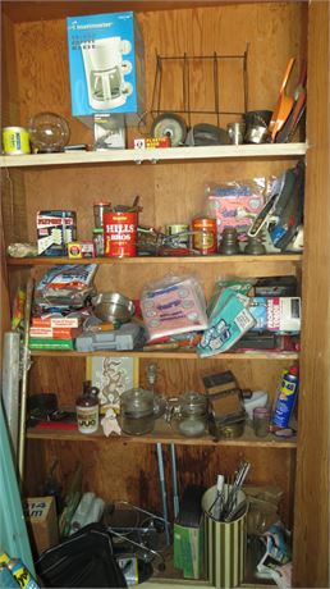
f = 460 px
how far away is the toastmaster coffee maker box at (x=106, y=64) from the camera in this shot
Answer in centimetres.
141
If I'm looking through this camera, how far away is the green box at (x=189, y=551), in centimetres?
159
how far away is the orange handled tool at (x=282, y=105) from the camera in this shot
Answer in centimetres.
141
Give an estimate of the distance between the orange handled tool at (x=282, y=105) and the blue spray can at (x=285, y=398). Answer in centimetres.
93
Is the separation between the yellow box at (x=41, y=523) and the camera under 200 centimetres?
Yes.
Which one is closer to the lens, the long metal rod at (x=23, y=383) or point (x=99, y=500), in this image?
long metal rod at (x=23, y=383)
